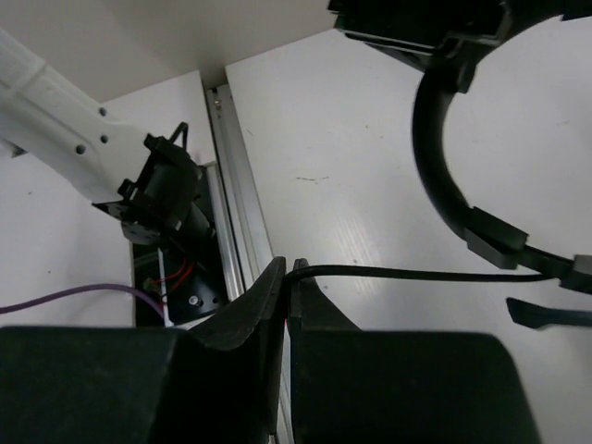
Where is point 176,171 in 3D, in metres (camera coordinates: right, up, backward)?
(-0.115, 0.043, -0.325)

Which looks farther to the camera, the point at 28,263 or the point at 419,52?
the point at 28,263

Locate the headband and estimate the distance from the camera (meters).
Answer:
(442,185), 0.184 meters

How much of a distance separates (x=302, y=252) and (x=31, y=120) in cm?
26.7

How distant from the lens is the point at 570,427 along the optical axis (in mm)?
294

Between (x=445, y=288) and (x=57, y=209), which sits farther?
(x=57, y=209)

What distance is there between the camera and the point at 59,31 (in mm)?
474

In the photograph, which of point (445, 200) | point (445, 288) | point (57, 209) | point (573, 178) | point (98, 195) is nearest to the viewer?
point (445, 200)

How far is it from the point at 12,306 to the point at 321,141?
43.1 centimetres

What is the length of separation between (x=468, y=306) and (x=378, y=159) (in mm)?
197

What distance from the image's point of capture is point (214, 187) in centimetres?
46.8

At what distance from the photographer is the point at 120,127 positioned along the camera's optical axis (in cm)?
28.4

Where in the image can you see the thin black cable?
[435, 273]

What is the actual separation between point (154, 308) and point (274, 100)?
0.32 meters

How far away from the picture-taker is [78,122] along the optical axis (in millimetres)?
258

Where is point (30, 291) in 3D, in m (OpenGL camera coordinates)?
(-0.339, -0.090, -0.444)

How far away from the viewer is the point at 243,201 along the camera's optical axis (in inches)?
17.95

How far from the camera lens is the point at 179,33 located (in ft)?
1.70

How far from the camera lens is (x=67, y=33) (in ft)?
1.57
